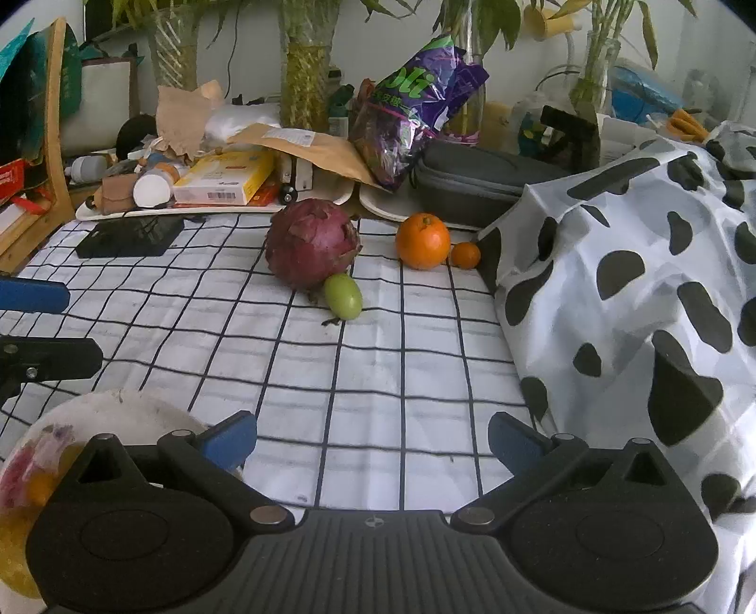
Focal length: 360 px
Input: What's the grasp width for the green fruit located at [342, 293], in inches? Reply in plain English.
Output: For the green fruit located at [342, 293], the width is 1.1in.
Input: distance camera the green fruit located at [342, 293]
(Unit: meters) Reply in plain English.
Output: In this image, the depth of the green fruit located at [342, 293] is roughly 0.268m.
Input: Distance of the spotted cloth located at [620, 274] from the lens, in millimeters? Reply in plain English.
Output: The z-distance from the camera to the spotted cloth located at [620, 274] is 232mm.
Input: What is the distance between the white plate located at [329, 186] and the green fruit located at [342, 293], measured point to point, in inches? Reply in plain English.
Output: The distance of the white plate located at [329, 186] from the green fruit located at [342, 293] is about 9.2in.
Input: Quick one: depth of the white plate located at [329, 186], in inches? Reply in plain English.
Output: Along the camera's viewing axis, the white plate located at [329, 186] is 17.2in out.
